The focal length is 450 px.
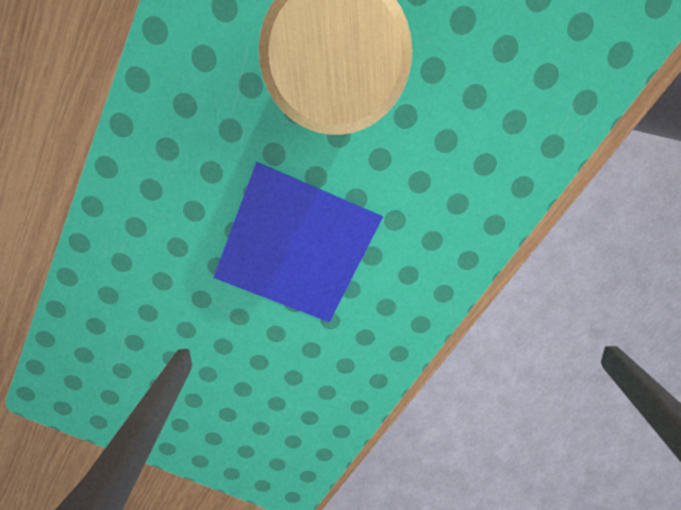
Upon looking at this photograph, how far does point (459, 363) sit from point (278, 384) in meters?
0.82

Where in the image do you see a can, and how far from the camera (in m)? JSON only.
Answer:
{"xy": [335, 61], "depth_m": 0.152}

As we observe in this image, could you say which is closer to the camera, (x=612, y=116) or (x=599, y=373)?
(x=612, y=116)

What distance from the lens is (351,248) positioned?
32.2cm

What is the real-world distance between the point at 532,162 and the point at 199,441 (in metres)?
0.35

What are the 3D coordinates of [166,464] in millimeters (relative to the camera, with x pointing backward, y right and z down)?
(-411, -159, 192)

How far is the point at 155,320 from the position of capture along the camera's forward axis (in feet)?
1.15

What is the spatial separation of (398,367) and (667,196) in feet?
2.87

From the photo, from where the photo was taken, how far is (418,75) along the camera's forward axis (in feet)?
0.91

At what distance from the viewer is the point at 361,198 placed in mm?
310

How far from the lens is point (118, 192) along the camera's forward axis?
1.014ft

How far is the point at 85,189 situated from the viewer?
308 mm

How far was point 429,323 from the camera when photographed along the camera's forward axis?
35.0 cm

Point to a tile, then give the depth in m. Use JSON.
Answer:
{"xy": [295, 243], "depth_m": 0.321}

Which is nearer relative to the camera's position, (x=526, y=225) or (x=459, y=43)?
(x=459, y=43)

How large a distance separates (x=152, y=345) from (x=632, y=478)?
4.685 feet

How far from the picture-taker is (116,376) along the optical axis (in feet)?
1.22

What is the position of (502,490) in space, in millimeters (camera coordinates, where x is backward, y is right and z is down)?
(-1274, 460, 668)

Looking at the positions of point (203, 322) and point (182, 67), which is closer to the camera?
point (182, 67)
